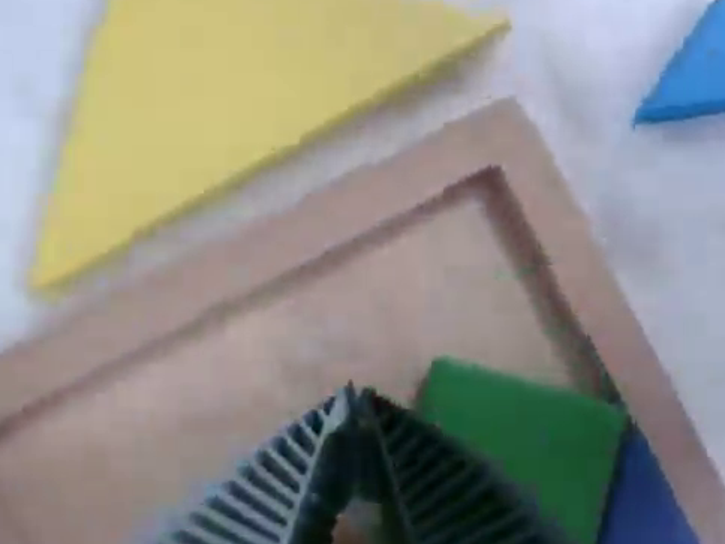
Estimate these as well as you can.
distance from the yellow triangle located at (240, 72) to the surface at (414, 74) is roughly 1 inch
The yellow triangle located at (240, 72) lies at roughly 5 inches from the camera.
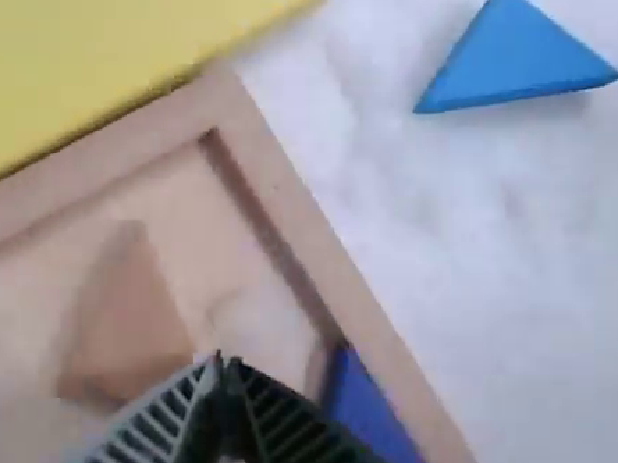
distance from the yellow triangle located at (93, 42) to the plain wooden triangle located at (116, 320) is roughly 2 inches
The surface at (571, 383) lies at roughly 6 inches from the camera.
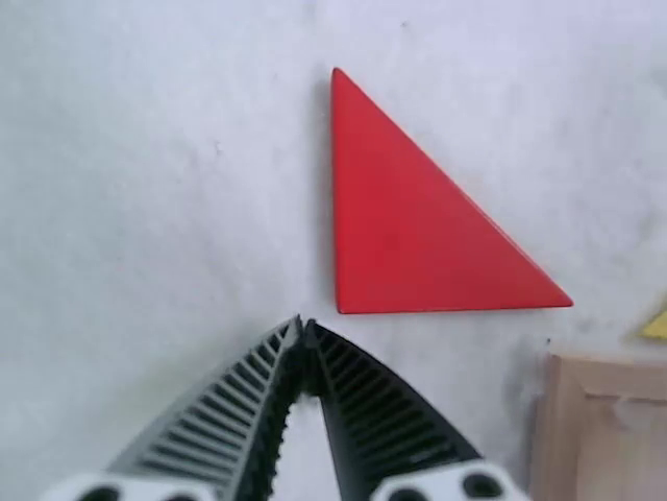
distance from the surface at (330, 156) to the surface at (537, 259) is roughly 3 inches
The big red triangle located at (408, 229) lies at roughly 5 inches from the camera.
